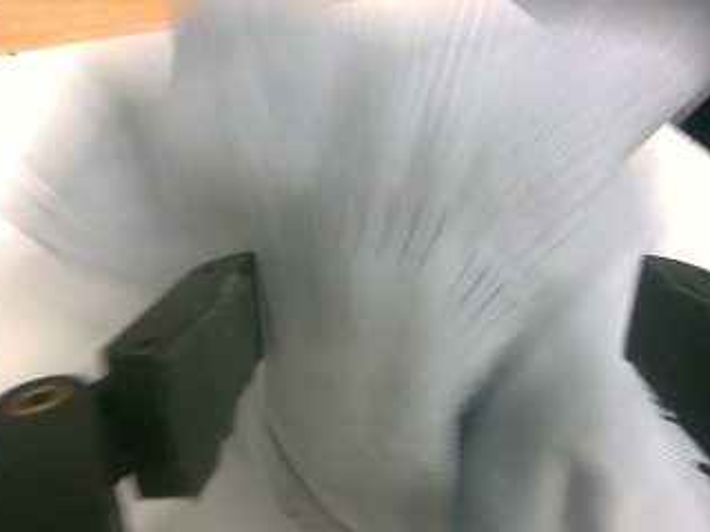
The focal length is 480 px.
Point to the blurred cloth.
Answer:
[431,267]

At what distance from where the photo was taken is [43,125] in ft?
0.784

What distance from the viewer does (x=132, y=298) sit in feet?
0.645

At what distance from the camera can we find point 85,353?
0.185 meters

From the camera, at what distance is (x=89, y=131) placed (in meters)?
0.242

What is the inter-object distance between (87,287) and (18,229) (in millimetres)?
39

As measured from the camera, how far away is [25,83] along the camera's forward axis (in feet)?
0.824

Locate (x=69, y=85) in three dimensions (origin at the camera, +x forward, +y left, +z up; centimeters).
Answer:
(25.7, 14.3, 9.1)

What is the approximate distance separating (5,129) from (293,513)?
0.211 metres

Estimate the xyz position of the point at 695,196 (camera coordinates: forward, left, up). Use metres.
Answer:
(0.339, -0.258, 0.053)

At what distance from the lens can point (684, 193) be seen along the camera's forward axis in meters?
0.337

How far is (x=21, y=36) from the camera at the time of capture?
296mm

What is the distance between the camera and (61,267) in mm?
201
